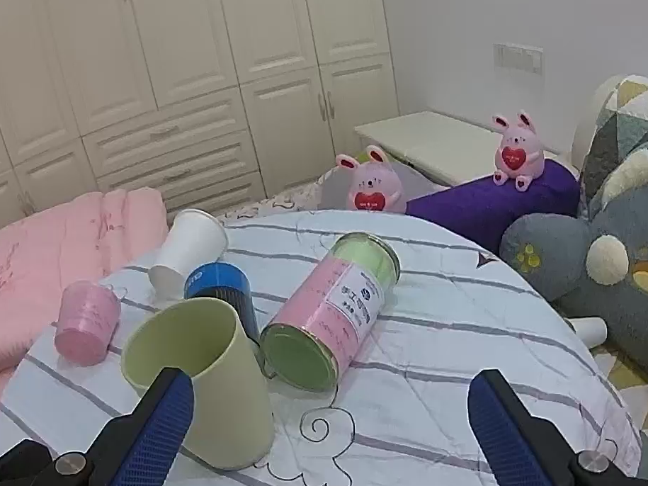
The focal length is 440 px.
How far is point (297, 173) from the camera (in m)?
2.162
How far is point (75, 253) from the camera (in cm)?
105.2
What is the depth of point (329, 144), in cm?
214.9
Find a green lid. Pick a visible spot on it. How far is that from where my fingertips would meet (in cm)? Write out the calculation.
Where the fingertips would meet: pixel (333, 383), depth ~ 12.9 cm
Green lid: pixel (294, 353), depth ~ 30.8 cm
Ahead = object depth - fingertip depth = 30.8 - 12.9 = 17.9 cm
Right of the fingertips ~ -2.6 cm
Down from the fingertips ~ 2.9 cm
Distance = sqrt(ahead**2 + right**2 + down**2) = sqrt(17.9**2 + (-2.6)**2 + 2.9**2) = 18.3 cm
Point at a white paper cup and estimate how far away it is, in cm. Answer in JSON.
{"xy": [196, 239], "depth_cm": 46.7}
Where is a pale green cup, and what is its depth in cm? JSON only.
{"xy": [196, 338], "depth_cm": 28.2}
